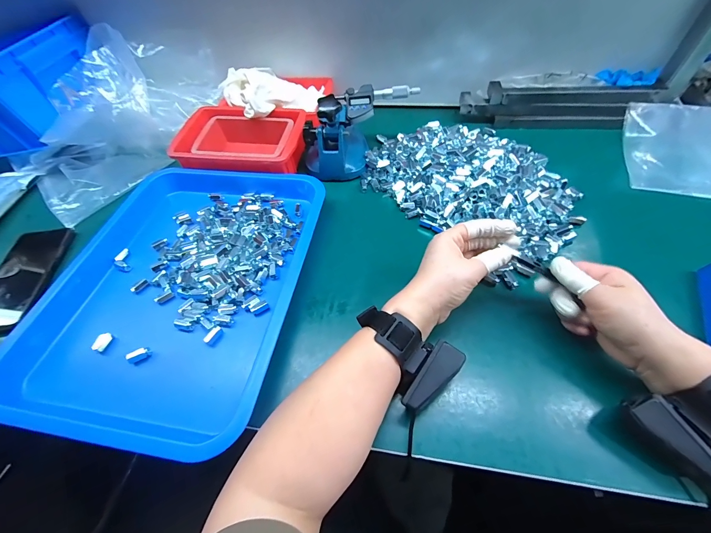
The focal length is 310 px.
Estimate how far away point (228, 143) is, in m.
0.508
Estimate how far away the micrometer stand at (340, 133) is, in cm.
50.7
